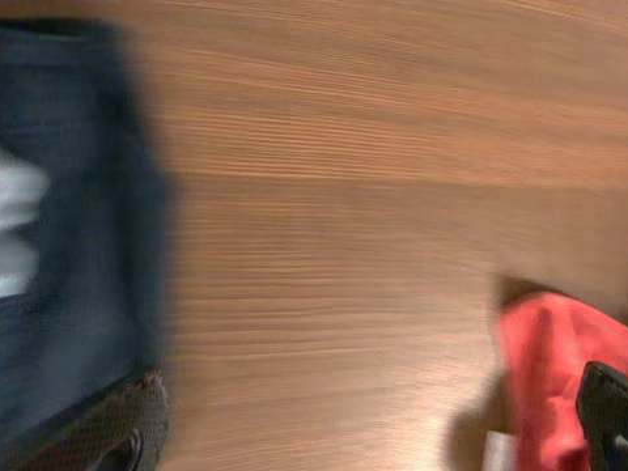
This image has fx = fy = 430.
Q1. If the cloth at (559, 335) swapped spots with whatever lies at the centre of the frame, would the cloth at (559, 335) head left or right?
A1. Left

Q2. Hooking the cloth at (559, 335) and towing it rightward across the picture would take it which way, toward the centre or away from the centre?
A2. Away from the centre

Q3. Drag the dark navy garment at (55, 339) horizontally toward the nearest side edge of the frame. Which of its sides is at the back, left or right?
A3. Right

